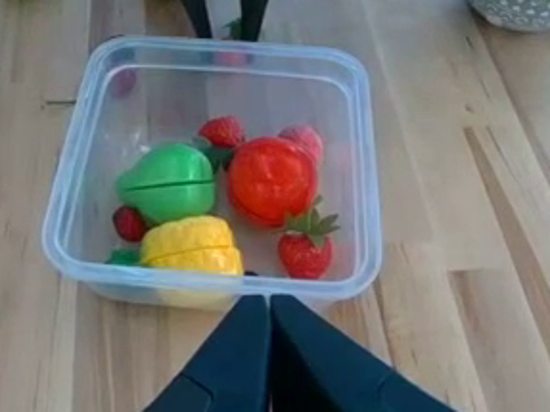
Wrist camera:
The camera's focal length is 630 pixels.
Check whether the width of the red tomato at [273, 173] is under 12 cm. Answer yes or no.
yes
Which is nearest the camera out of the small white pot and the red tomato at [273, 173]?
The red tomato is the nearer one.
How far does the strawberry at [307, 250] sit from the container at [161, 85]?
That's roughly 14.4 cm.
